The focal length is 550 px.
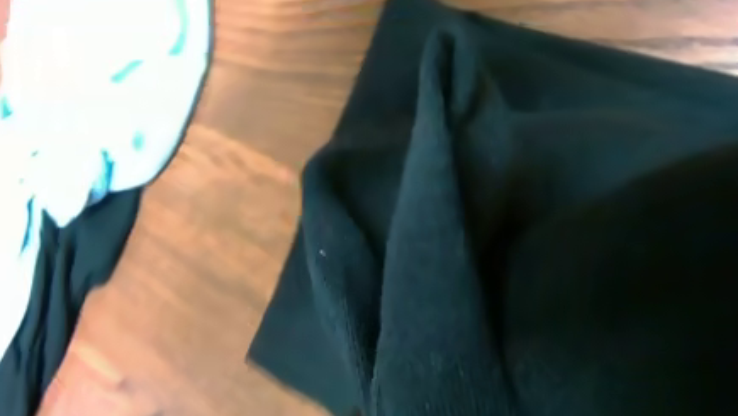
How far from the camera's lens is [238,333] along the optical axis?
0.296 meters

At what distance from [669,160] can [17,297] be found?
40.8 centimetres

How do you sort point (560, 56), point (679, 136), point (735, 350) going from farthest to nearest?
point (560, 56) > point (679, 136) > point (735, 350)

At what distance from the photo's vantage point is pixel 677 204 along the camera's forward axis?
0.573 ft

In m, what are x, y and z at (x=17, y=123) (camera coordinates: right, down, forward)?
(-0.220, -0.053, 0.361)

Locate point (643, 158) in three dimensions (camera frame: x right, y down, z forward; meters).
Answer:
(0.098, -0.018, 0.190)

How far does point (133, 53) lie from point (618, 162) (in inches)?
10.89

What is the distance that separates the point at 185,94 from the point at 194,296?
0.385 feet

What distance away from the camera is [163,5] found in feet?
1.100

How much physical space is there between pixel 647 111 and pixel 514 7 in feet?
0.234

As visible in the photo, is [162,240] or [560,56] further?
[162,240]

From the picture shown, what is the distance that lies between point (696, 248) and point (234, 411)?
0.766 ft

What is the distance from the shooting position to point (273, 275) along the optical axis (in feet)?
0.935

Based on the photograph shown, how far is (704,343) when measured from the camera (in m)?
0.163

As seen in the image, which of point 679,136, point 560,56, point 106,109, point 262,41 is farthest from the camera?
point 106,109

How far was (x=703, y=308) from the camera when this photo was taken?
165 mm

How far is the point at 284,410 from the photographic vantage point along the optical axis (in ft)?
0.893

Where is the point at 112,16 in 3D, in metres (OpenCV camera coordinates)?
(-0.153, -0.115, 0.343)

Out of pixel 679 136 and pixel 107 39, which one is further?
pixel 107 39

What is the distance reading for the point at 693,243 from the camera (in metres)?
0.170

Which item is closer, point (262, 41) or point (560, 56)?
point (560, 56)

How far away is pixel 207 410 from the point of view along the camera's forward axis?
0.991 ft
